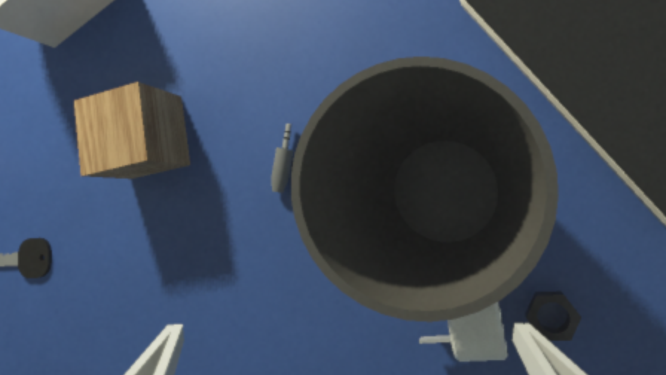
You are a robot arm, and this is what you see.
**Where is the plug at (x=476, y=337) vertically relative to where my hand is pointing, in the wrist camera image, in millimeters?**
down 63

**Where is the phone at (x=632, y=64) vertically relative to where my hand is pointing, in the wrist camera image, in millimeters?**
up 47

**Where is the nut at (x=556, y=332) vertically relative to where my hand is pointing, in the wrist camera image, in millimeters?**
down 63

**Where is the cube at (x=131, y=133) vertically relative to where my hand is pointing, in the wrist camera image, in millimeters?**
up 4

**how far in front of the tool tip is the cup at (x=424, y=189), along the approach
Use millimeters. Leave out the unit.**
127

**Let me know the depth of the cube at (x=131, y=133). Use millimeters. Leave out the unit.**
282

